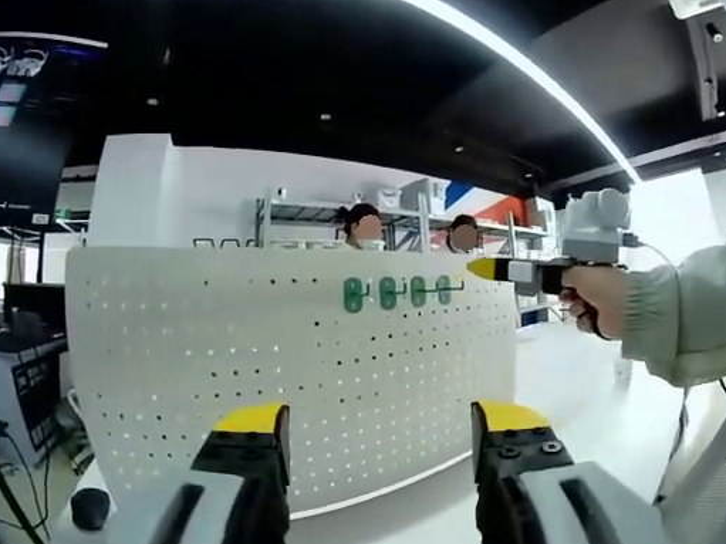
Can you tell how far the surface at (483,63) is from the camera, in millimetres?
2036 mm
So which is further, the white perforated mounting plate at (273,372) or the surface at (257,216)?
the surface at (257,216)
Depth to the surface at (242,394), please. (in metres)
0.306 m
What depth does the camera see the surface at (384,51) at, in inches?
77.4 in
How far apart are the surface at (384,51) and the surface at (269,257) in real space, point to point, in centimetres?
242.1 cm
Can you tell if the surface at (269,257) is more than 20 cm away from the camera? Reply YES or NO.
YES
